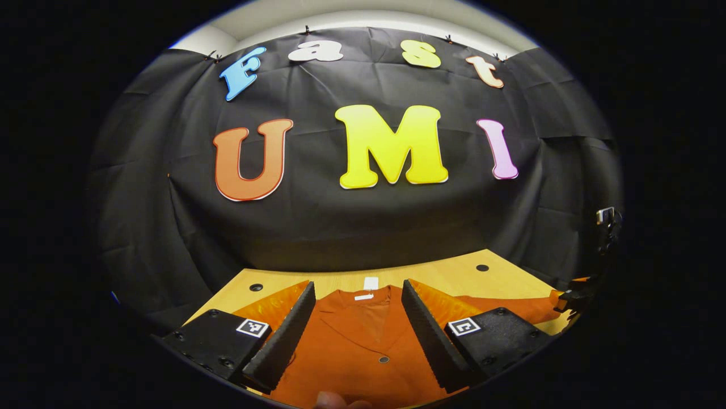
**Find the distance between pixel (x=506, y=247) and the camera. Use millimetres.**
618 mm.

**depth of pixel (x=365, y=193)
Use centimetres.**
53.1 cm.

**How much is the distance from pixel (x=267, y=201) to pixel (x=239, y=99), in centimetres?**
51.3 cm.

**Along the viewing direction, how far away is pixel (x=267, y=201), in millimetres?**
524 mm.

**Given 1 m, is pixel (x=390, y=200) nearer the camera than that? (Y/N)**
Y.

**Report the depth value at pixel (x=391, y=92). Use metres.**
0.497 m.

